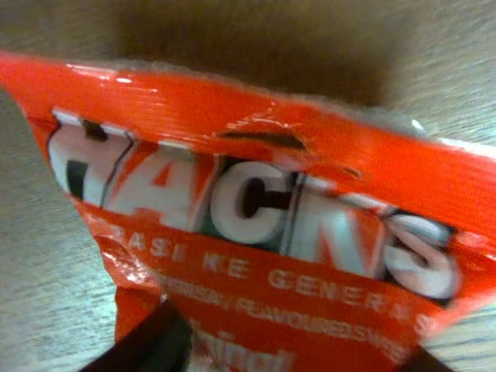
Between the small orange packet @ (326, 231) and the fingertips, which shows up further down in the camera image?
the fingertips
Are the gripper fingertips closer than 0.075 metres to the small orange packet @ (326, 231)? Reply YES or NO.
YES
